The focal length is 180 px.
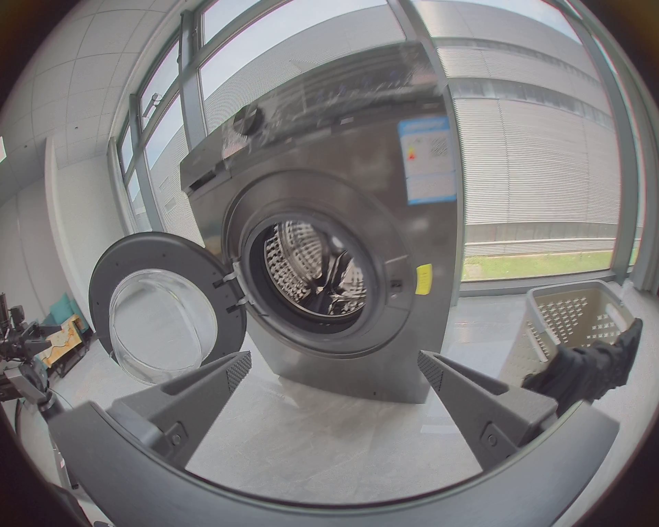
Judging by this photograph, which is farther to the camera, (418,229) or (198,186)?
(198,186)

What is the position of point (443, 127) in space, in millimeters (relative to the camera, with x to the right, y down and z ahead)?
(140, -169, 164)

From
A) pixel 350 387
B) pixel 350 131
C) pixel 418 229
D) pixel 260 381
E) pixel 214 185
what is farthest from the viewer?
pixel 260 381

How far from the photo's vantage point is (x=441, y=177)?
0.19 meters

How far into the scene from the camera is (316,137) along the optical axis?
220 millimetres

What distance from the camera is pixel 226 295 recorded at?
1.330 ft

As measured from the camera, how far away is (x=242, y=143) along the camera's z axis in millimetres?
255

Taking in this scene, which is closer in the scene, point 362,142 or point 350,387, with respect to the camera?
point 362,142

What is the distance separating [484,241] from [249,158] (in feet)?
3.42

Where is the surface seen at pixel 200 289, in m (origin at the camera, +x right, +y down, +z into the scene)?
(-0.312, 0.063, 0.369)

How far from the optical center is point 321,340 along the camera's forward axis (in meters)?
0.43

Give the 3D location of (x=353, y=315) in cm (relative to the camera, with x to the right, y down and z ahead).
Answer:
(5.5, 12.6, 42.2)

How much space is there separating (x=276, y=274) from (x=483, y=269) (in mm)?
1033

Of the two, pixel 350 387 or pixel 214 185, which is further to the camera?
pixel 350 387

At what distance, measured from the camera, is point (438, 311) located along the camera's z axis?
0.918ft

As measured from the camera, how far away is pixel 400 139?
19.0cm

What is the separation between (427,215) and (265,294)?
0.41 m

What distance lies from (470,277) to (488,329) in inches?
13.15

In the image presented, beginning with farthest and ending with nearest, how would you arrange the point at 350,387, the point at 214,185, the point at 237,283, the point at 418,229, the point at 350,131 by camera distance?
the point at 350,387 > the point at 237,283 > the point at 214,185 > the point at 418,229 > the point at 350,131

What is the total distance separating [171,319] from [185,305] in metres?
0.05

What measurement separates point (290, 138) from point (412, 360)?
1.604 ft

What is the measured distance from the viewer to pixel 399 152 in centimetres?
19.9

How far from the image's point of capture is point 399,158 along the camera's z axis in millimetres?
202
